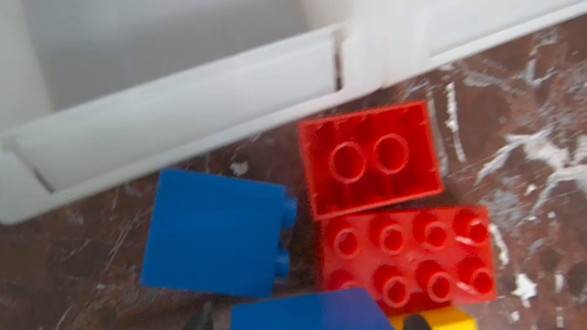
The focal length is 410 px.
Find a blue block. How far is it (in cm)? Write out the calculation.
Location: (217, 220)
Endpoints: (150, 226), (278, 245)
Span in pixels = √((278 − 150)² + (245 − 226)²) = 129 px
True span ≈ 3.8 cm
Depth = focal length × true span ÷ span in pixels = 410 × 3.8 ÷ 129 = 12.1 cm
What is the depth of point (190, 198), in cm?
12.4
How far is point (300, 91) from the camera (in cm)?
12.9
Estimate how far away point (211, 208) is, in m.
0.125
